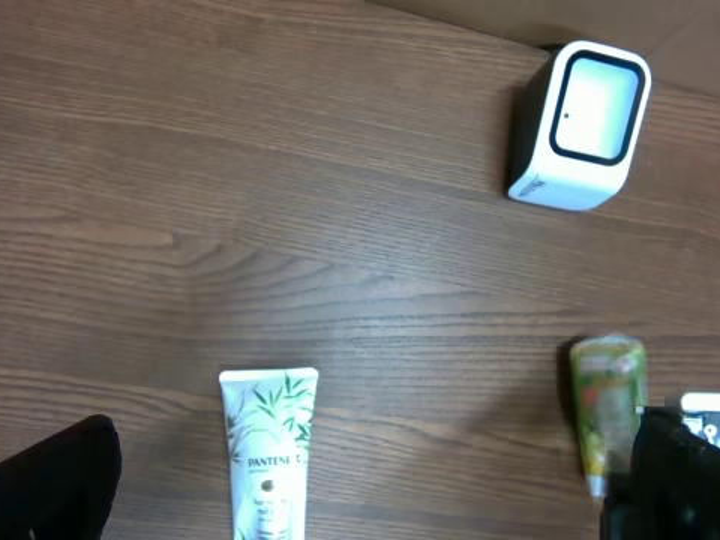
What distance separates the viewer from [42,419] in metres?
0.36

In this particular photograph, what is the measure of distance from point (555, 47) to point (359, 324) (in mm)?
340

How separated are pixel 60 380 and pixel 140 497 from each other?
107 millimetres

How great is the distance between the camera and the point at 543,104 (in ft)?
1.30

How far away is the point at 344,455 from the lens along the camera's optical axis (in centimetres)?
39.8

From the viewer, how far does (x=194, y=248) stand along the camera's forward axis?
0.40 meters

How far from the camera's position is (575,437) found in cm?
43.5

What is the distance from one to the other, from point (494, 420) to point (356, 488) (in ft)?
0.43

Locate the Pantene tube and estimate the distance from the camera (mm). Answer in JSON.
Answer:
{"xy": [269, 449], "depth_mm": 368}

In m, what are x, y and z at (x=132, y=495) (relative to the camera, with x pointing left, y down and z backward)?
(0.171, 0.170, -0.367)

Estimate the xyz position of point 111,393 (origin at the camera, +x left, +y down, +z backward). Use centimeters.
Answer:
(19.0, 9.5, -37.4)

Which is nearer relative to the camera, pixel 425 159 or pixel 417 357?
pixel 417 357

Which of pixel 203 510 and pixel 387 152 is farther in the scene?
pixel 387 152

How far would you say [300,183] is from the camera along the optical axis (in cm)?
42.5

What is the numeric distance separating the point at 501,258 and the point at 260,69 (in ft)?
0.91

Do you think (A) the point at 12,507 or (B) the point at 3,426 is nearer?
(A) the point at 12,507

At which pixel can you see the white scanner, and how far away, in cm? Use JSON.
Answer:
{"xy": [582, 126], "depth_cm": 39.6}

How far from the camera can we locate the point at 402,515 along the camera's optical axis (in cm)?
39.8

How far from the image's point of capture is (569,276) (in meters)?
0.46
